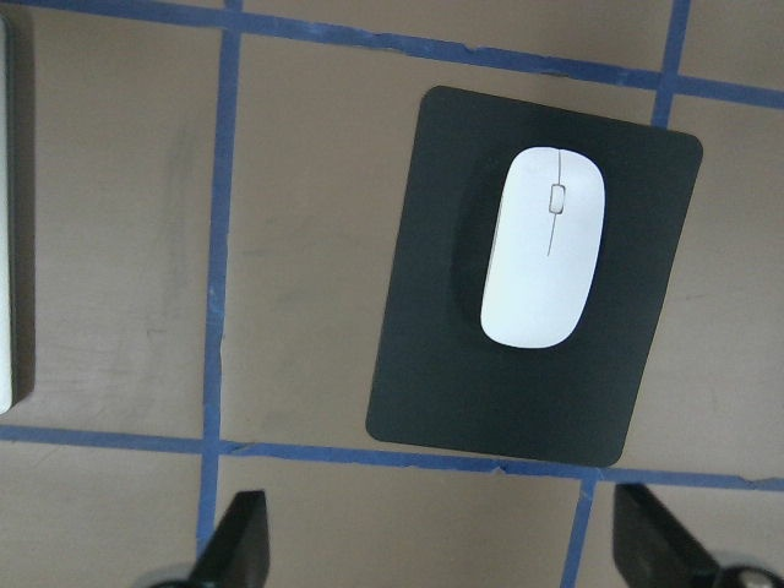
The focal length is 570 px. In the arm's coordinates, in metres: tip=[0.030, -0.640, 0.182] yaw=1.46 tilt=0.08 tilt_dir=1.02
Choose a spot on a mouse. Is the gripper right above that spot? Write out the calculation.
Mouse: at (551, 211)
Spot straight below the gripper: (392, 348)
Error right in the image ≈ 0.084 m
Error up in the image ≈ 0.079 m
Image right, in the arm's axes = (cos(yaw), sin(yaw)) = (cos(1.46), sin(1.46)) = (0.111, 0.994)
Image up, in the arm's axes = (-sin(yaw), cos(yaw)) = (-0.994, 0.111)
Move = error right · image right + error up · image up = 0.084 · (0.111, 0.994) + 0.079 · (-0.994, 0.111) = (-0.069, 0.092) m
Goal = tip + move = (0.030, -0.640) + (-0.069, 0.092) = (-0.039, -0.548) m
Distance to move = √((-0.069)² + 0.092²) = 0.115 m
Lined up (within 0.02 m)? 0.115 ≥ 0.02, so no
